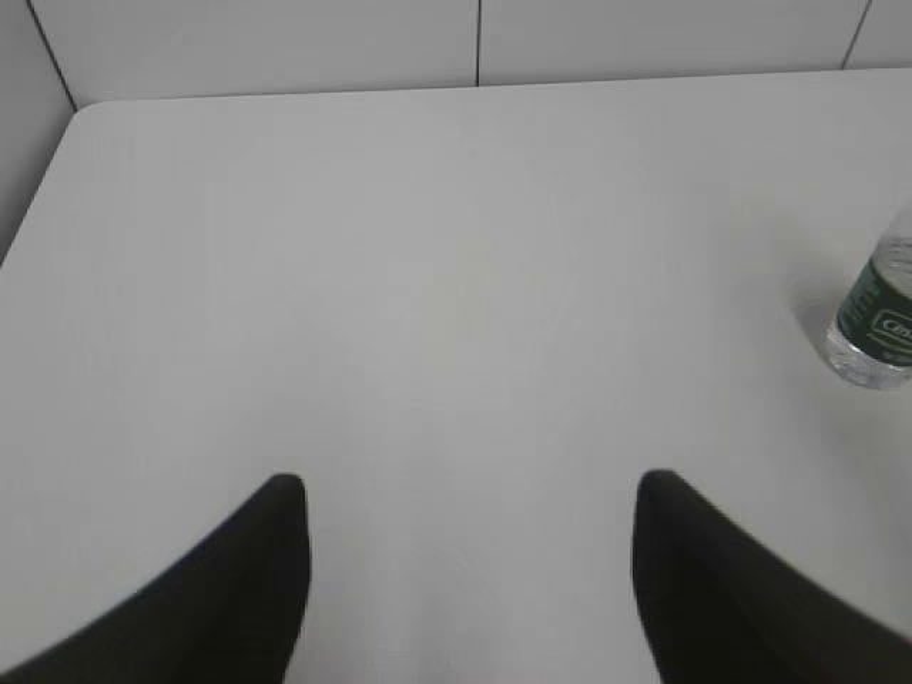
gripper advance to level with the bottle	30.3 cm.
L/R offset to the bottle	24.8 cm to the right.
